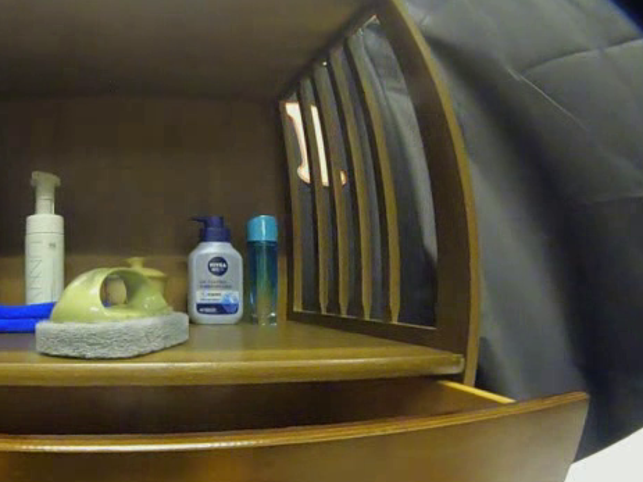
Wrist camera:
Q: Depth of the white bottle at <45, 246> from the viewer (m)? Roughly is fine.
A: Roughly 0.43 meters.
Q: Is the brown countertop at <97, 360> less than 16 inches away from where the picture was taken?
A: yep
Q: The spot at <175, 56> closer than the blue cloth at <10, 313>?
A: nope
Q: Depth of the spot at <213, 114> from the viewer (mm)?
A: Approximately 655 millimeters.
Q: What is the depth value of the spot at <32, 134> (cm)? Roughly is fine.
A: 54 centimeters from the camera.
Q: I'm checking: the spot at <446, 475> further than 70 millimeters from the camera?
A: yep
